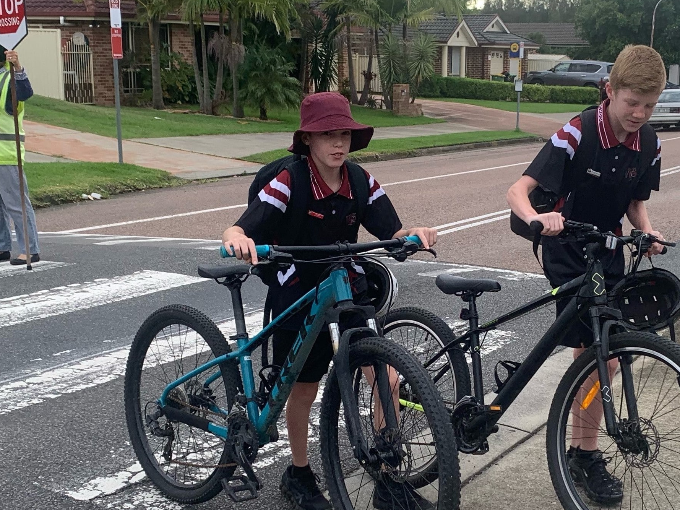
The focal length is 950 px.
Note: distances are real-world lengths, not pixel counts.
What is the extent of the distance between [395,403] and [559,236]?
0.97m

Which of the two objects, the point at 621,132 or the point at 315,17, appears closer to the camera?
the point at 621,132

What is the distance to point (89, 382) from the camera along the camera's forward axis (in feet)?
17.9

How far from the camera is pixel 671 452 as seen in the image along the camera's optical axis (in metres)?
3.64

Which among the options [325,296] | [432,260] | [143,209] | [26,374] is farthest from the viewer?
[143,209]

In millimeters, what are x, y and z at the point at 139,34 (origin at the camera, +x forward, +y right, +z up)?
(29689, -6287, 6890)

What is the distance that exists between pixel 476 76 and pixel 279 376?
192 feet

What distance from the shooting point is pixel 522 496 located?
151 inches

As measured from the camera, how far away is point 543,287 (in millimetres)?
7991

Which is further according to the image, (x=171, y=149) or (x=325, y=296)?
(x=171, y=149)

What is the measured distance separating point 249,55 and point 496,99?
22203mm

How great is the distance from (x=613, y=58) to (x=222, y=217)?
53241 millimetres

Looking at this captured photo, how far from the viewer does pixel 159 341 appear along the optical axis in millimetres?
4149

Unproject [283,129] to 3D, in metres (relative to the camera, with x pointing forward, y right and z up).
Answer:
(25.02, -1.50, 3.30)

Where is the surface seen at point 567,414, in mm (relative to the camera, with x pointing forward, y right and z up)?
(3516, 840, -590)

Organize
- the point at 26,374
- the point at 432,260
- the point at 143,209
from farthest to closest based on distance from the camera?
the point at 143,209, the point at 432,260, the point at 26,374

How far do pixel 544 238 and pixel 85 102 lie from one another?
2571 cm

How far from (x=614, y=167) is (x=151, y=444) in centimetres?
233

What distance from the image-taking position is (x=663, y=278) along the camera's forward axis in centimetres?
342

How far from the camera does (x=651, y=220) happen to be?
39.4ft

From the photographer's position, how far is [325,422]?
3.39m

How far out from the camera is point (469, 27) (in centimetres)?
5961

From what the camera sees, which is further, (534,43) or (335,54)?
(534,43)
